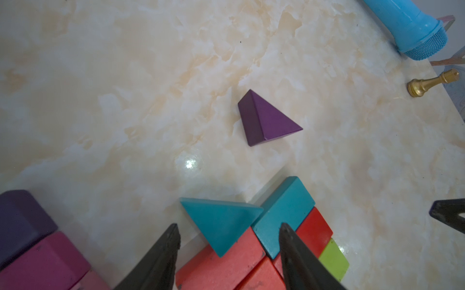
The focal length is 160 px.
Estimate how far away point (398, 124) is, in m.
0.241
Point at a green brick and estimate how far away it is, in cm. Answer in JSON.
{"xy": [333, 260], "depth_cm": 14.4}
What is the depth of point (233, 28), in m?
0.174
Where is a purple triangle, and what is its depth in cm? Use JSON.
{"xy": [267, 124], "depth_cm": 13.0}
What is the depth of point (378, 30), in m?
0.271
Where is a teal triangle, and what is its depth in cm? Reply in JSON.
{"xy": [223, 220], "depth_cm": 10.5}
